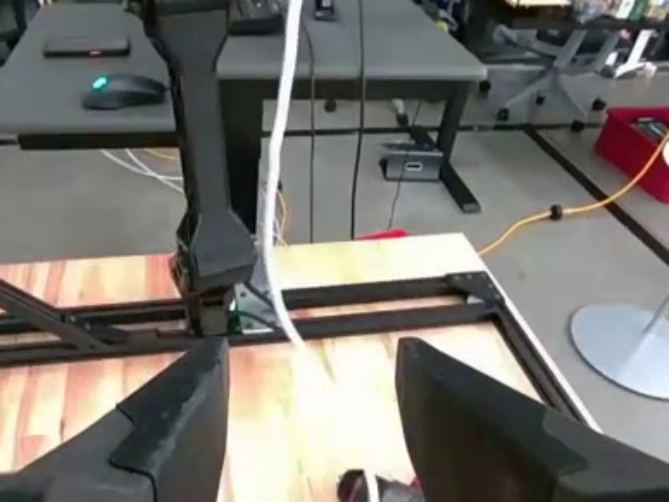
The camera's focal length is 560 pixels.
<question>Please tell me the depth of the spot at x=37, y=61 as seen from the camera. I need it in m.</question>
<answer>It's roughly 0.933 m from the lens.</answer>
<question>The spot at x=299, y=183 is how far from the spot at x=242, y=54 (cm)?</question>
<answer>approx 164.9 cm</answer>
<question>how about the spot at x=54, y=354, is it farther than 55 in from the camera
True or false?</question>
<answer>false</answer>
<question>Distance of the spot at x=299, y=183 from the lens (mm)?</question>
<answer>Depth: 2498 mm.</answer>
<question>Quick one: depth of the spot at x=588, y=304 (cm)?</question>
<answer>Maybe 207.8 cm.</answer>
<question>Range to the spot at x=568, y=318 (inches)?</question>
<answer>79.0 in.</answer>
